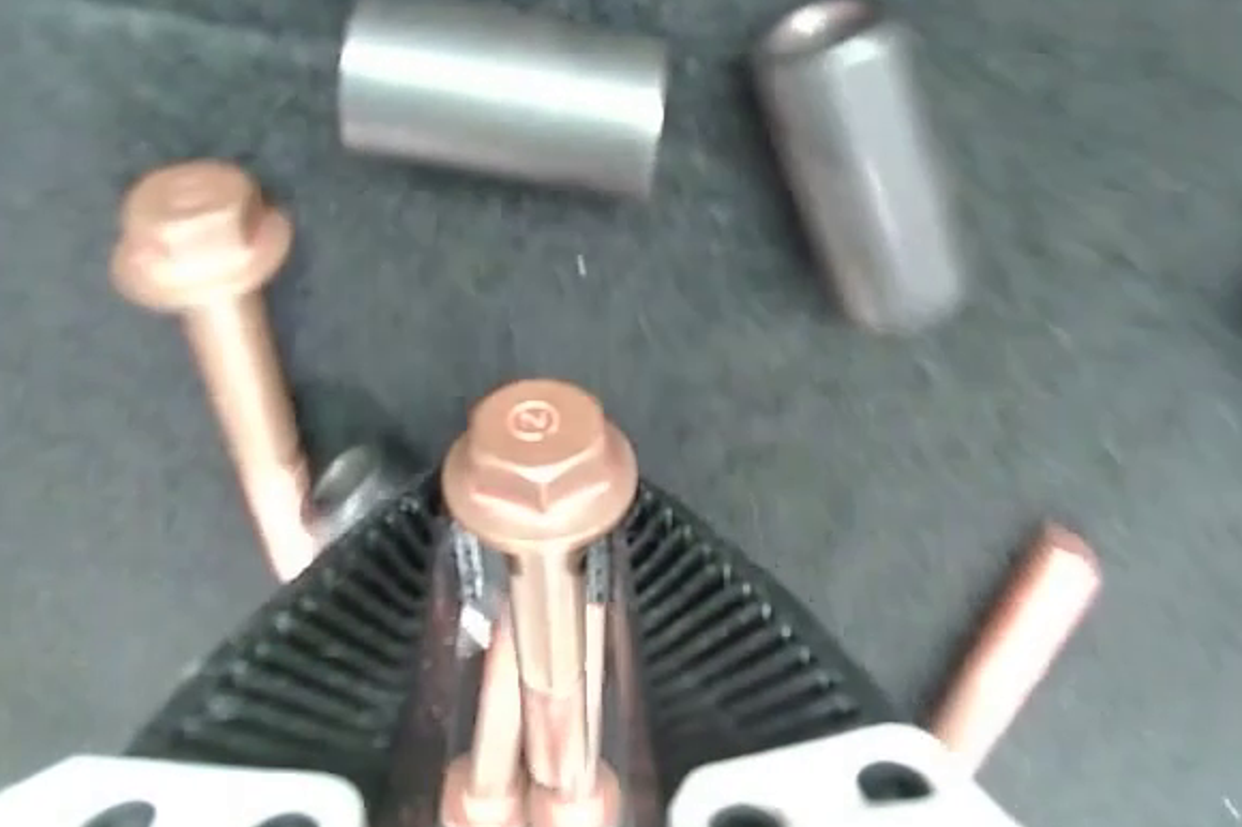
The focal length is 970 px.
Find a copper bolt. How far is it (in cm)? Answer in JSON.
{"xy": [1046, 603], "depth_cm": 16.1}
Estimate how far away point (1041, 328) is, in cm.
13.5
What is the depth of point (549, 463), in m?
0.112
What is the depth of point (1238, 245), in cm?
12.4
